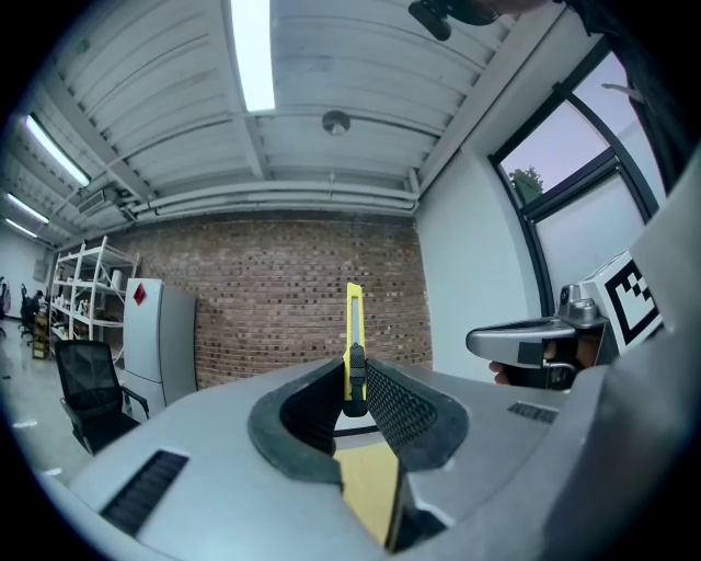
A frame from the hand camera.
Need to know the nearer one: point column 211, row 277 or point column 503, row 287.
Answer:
Point column 503, row 287
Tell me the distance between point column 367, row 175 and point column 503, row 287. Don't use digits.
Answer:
One hundred seventy-seven centimetres
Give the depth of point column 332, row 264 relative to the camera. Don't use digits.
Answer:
One hundred seventy-one centimetres
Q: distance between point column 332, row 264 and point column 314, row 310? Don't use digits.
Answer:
Fifty-one centimetres
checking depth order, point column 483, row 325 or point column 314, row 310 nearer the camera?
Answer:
Point column 483, row 325
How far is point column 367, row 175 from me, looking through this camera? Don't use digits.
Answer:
One hundred seventy-seven centimetres
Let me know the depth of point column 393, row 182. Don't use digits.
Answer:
One hundred eighty-seven centimetres
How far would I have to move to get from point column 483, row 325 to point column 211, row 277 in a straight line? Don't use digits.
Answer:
Two hundred fifty-five centimetres
